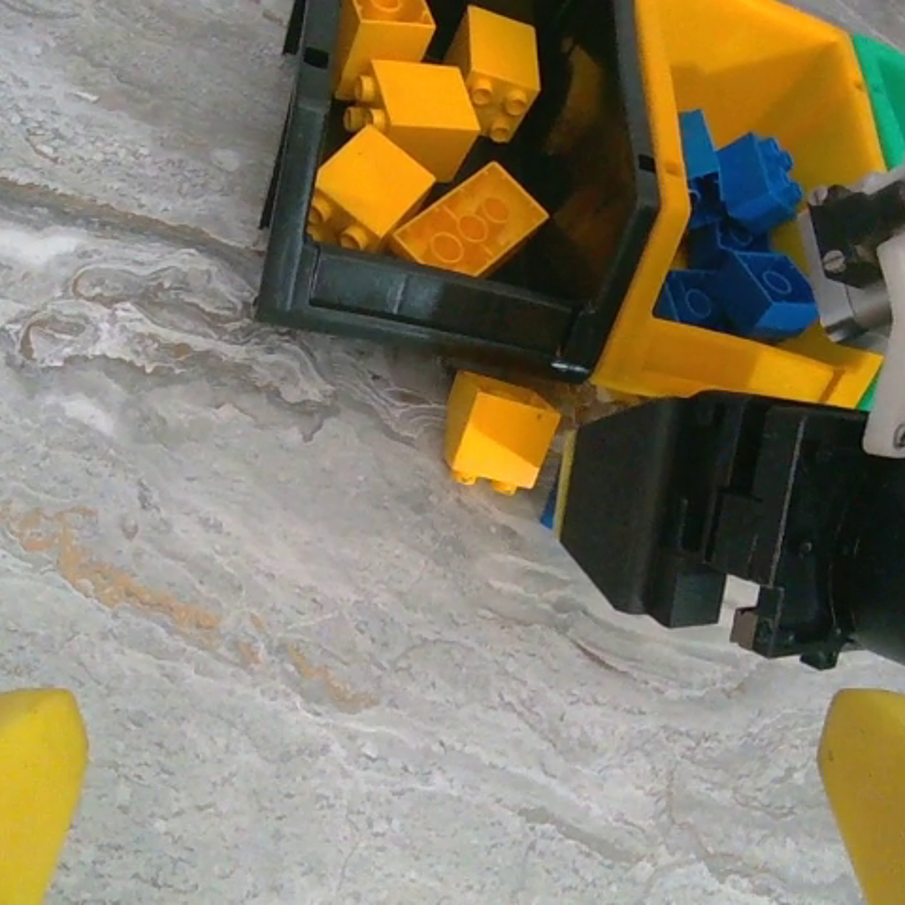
**Question:** To nest the yellow brick at x=417, y=102 onto the blue brick at x=764, y=293, which horizontal direction must the yellow brick at x=417, y=102 move as the camera sees it: right or left?
**Answer:** right

**Question:** If you swept your eyes down from the top edge of the picture, which of the blue brick at x=764, y=293 or the yellow brick at x=417, y=102 would you come to first?
**Answer:** the yellow brick

**Question:** Sweeping your gaze from the left side of the picture, which of the yellow brick at x=417, y=102 or the blue brick at x=764, y=293 would you notice later?
**Answer:** the blue brick

**Question:** If you cropped rows off the bottom of the photo one at a time, which of the blue brick at x=764, y=293 or the yellow brick at x=417, y=102 would disappear first?
**Answer:** the blue brick

